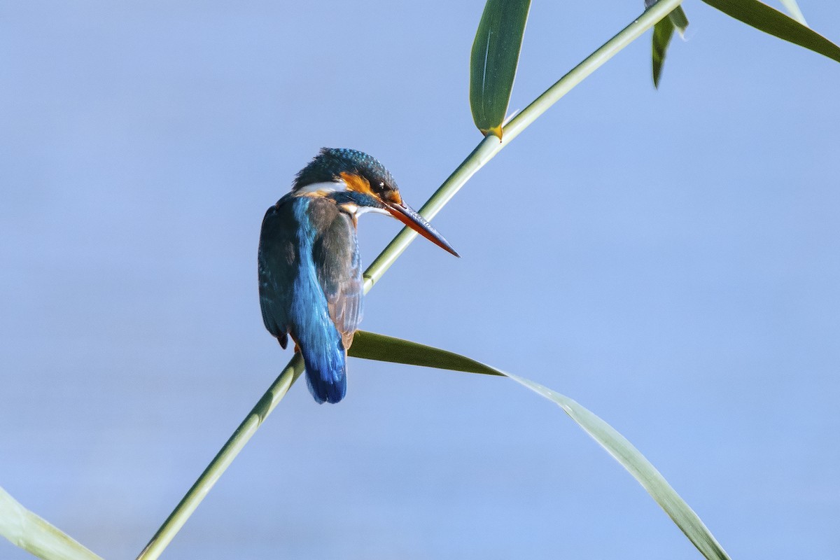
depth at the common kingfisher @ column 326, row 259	24 inches
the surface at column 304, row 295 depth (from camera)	23 inches
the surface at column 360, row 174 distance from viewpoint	27 inches
